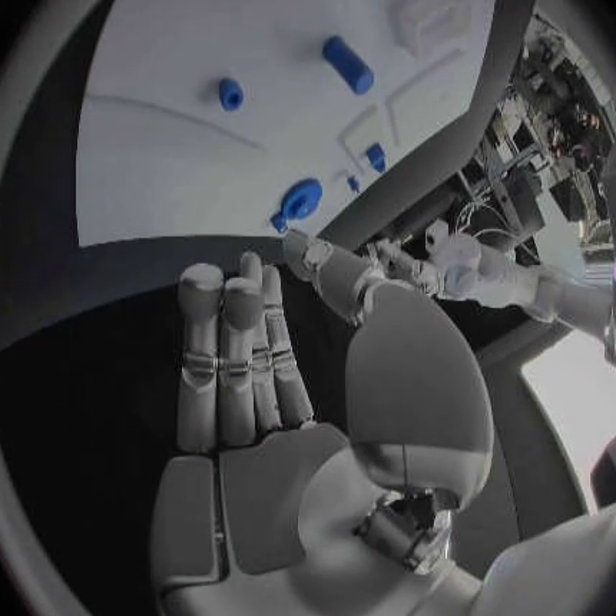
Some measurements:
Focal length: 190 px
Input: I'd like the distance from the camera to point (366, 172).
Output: I'd estimate 28.2 cm.
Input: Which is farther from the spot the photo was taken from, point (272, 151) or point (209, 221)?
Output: That's point (209, 221).
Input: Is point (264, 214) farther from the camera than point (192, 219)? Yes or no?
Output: yes
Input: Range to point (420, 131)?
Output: About 22.7 cm.
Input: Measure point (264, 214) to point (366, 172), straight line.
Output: Just about 17.8 cm.
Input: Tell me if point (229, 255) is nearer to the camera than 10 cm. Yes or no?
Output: no
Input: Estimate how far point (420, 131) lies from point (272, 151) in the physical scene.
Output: Close to 24.8 cm.
